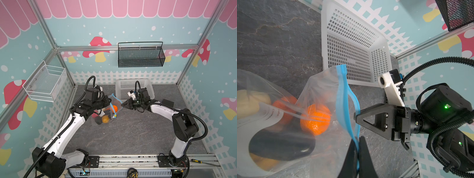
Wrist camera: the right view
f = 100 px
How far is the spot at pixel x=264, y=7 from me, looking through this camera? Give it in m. ~0.289 m
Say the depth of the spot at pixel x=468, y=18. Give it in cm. ~32.1 cm
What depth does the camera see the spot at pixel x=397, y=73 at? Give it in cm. ~22.7 cm
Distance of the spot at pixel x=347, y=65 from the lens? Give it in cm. ~44.3 cm
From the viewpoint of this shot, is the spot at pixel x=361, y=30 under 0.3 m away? nope
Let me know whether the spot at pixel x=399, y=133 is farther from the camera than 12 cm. yep
